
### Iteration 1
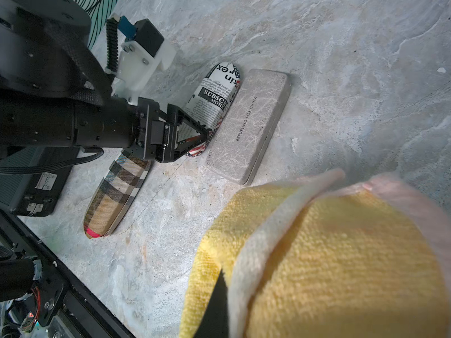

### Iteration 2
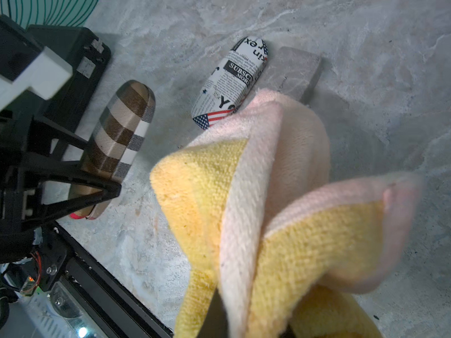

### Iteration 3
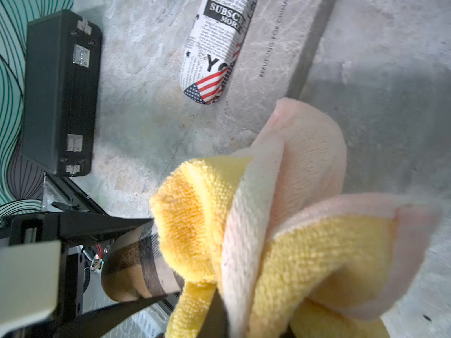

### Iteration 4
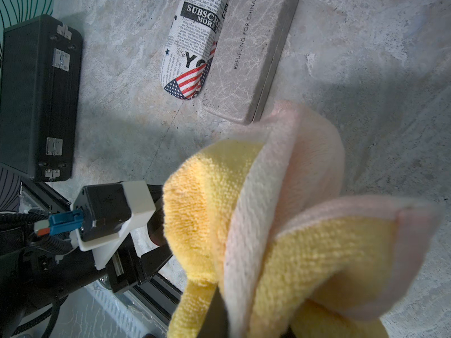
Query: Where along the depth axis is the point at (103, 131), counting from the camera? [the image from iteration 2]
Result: 0.215m
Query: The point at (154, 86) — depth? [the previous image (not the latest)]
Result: 0.341m
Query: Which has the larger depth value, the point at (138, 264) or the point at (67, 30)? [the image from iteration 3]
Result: the point at (67, 30)
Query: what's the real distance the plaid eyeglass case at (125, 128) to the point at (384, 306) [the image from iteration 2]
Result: 0.331m
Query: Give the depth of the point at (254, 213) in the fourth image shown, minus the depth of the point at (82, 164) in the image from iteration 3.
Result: -0.397m
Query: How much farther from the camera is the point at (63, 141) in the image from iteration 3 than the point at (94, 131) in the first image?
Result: 0.210m
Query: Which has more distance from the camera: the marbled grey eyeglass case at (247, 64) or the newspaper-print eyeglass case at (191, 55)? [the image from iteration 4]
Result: the newspaper-print eyeglass case
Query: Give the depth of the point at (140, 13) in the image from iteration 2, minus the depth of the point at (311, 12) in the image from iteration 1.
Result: 0.151m
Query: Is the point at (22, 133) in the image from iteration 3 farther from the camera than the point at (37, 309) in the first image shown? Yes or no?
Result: yes
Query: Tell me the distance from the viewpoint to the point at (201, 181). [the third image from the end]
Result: 0.077m
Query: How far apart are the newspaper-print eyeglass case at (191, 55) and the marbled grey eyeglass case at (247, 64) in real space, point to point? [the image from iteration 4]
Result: 0.087m
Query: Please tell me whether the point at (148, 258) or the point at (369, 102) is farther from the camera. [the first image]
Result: the point at (148, 258)
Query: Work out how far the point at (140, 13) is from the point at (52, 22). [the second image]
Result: 0.257m
